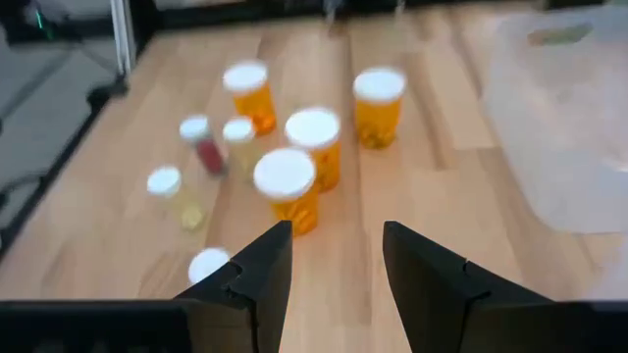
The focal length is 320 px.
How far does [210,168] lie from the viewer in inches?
12.38

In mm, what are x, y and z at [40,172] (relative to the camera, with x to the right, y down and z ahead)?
(-303, -7, 354)

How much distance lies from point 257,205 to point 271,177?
0.074 m

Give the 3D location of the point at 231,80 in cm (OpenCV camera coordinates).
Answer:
(-8.0, -9.7, 31.5)

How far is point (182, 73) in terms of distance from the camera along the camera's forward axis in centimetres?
46.0

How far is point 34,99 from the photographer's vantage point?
1.521 ft

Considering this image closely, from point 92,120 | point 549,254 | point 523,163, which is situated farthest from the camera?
point 92,120

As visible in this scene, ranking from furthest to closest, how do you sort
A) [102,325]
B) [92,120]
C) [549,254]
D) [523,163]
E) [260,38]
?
[260,38] > [92,120] > [523,163] > [549,254] > [102,325]

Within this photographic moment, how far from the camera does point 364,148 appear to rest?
1.072 ft

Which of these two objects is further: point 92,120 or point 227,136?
point 92,120

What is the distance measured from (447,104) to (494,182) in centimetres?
11.2

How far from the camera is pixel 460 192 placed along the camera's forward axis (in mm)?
281

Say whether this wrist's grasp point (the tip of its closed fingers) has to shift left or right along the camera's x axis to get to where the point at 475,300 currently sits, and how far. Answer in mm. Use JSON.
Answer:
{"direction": "right", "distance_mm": 20}

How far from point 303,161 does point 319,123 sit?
0.139 feet

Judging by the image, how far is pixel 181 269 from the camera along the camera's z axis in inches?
10.43

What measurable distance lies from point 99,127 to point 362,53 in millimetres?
358

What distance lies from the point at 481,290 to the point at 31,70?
2.317 feet

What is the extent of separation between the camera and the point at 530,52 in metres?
0.324

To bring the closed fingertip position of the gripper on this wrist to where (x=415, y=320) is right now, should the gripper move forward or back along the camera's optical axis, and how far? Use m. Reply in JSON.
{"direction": "back", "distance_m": 0.027}

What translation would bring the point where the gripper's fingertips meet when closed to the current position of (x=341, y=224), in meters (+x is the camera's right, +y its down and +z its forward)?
(0.016, 0.021, 0.166)

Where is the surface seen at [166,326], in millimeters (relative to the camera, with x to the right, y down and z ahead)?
(-16, 16, 35)

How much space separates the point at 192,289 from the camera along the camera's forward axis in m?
0.062

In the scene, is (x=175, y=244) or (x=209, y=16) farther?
(x=209, y=16)

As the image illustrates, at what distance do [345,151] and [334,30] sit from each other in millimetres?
256

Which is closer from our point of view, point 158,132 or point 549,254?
point 549,254

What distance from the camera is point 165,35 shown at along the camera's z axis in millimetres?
544

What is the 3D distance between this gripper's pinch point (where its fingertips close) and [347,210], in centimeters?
17.6
